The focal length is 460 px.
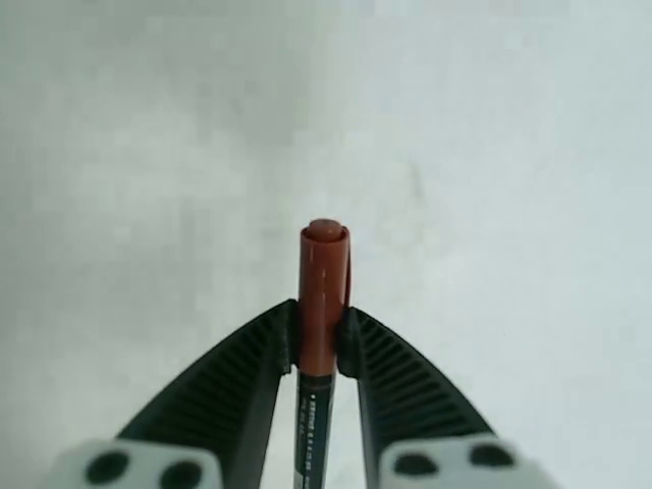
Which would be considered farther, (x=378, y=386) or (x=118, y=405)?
(x=118, y=405)

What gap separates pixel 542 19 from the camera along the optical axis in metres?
0.168

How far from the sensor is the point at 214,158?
0.185 m

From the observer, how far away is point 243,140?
0.597 ft

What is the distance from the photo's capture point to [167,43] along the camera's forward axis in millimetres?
168

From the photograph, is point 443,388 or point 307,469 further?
point 307,469

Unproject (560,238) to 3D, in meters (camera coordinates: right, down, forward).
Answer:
(0.106, 0.001, 0.204)

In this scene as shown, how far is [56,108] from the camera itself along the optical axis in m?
0.175

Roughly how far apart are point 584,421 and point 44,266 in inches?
10.88

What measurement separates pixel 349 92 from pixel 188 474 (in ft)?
0.466

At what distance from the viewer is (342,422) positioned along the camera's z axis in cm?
23.9

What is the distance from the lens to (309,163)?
0.187 metres

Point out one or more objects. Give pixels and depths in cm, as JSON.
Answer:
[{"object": "pen", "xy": [325, 284], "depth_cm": 12.6}]

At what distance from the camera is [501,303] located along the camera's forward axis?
0.215 metres

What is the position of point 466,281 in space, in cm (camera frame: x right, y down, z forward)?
(6.6, 2.0, 21.0)

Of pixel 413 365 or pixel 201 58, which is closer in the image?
pixel 413 365

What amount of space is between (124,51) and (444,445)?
0.164 m

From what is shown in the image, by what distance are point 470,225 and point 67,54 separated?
17.1 centimetres
